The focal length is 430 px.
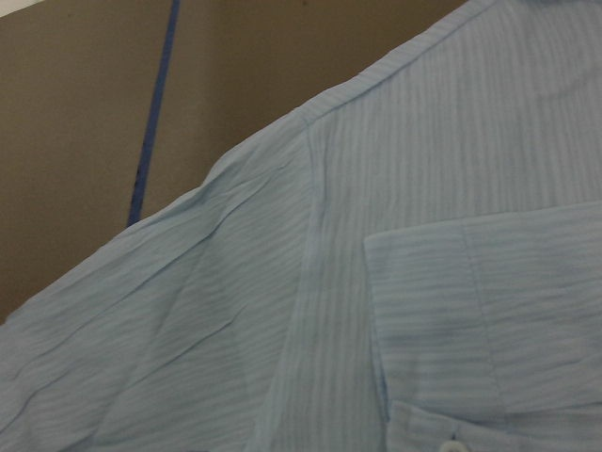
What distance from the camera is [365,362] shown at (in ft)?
0.676

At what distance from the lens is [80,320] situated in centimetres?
27.8

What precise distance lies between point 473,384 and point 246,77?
0.789 feet

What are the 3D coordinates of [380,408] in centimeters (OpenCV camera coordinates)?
(3.5, 8.3, 19.6)

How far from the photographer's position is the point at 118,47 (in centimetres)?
38.1

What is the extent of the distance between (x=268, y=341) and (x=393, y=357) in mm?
65

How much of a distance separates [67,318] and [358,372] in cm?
19.5

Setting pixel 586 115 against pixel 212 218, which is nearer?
pixel 586 115

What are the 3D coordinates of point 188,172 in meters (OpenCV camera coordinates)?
(-0.077, -0.035, 0.295)

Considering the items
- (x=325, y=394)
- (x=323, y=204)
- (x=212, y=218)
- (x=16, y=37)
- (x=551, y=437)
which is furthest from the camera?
(x=16, y=37)

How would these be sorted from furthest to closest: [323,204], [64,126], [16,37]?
[16,37]
[64,126]
[323,204]

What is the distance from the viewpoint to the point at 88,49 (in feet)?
1.305

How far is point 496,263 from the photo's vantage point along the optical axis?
0.660 feet

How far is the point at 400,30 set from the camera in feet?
0.905

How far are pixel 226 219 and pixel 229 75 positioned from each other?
0.385ft

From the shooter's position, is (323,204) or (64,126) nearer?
(323,204)

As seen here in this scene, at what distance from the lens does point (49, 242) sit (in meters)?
0.318

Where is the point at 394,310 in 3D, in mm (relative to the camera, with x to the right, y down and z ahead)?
(45, 41, 210)

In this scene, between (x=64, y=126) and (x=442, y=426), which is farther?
(x=64, y=126)

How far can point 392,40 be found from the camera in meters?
0.275

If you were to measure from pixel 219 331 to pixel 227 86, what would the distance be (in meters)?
0.175

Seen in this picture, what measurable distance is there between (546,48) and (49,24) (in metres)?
0.455

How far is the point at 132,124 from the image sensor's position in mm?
336
